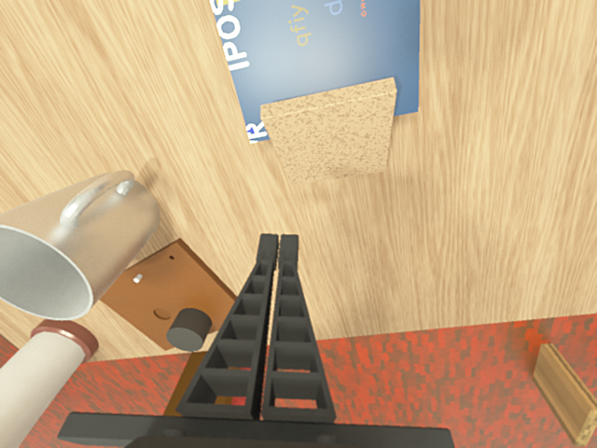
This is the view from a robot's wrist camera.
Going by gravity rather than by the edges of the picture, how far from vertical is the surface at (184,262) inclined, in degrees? 90
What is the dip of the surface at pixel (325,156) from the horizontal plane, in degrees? 37
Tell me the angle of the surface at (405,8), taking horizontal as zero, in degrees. 0
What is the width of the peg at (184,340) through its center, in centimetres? 4.7
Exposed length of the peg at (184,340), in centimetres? 3.1
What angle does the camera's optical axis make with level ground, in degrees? 58
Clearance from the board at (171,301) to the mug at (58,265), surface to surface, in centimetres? 1.9
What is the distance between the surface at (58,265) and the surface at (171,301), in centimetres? 13.0
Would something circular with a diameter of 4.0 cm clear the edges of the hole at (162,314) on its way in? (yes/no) No.
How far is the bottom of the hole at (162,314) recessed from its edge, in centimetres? 0.3
